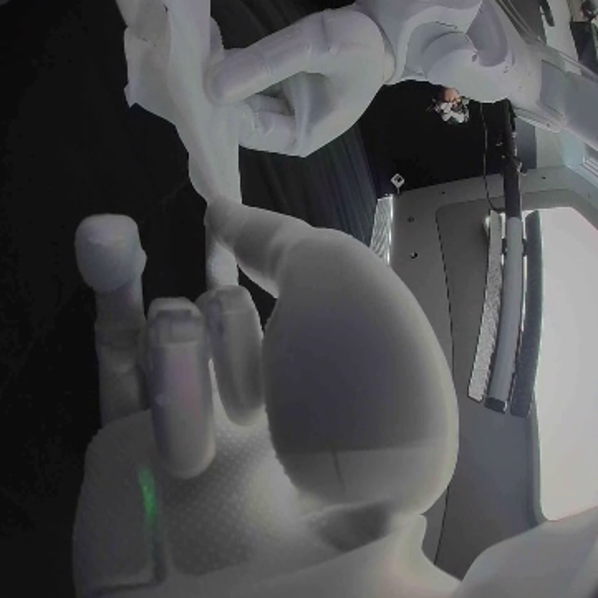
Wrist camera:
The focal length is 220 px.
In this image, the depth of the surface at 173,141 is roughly 51.1 cm.
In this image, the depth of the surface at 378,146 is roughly 229.8 cm.
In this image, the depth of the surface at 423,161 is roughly 221.0 cm.
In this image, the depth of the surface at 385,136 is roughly 220.2 cm.
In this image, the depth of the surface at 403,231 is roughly 218.0 cm.
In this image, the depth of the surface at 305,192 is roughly 124.7 cm.
